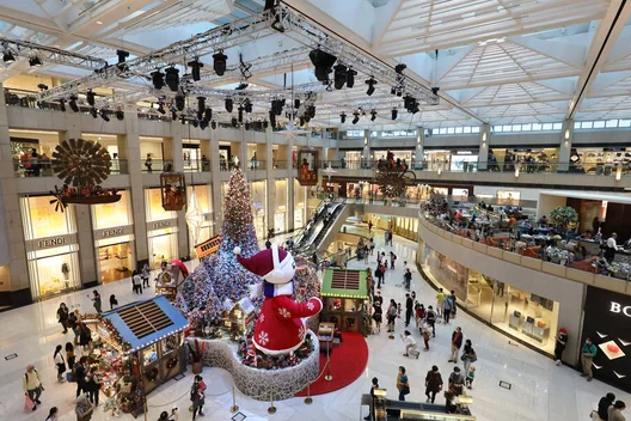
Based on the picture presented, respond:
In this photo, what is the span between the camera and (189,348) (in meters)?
9.15

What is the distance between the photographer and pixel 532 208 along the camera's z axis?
19787 mm

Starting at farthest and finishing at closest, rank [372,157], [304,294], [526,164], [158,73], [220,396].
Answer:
1. [372,157]
2. [526,164]
3. [304,294]
4. [158,73]
5. [220,396]

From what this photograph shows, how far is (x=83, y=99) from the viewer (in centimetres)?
1572

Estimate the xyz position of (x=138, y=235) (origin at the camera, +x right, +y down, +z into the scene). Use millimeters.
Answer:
(-9284, 1281, 17336)

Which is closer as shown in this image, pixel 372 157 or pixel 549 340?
pixel 549 340

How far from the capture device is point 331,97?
17525 mm

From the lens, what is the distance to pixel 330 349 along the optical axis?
988 cm

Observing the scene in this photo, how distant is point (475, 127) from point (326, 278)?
27.2 m

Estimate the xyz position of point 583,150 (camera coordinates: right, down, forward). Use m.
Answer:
(21.12, -4.75, 25.58)

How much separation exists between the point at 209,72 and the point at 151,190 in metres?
9.06

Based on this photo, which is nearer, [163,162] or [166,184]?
[166,184]

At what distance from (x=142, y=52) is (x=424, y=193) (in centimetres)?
2006

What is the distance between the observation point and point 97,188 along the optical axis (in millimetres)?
9679

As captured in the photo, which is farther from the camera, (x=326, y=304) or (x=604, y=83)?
(x=604, y=83)

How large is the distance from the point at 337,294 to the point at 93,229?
1250 cm

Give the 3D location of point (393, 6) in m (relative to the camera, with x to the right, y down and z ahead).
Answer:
(1.92, -4.98, 7.98)

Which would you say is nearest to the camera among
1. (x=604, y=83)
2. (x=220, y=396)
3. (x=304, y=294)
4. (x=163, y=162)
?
(x=220, y=396)

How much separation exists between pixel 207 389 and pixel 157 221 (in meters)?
12.4

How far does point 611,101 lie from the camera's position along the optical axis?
18.7m

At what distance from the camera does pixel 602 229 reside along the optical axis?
40.0 ft

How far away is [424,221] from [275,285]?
11892 millimetres

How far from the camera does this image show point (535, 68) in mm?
12048
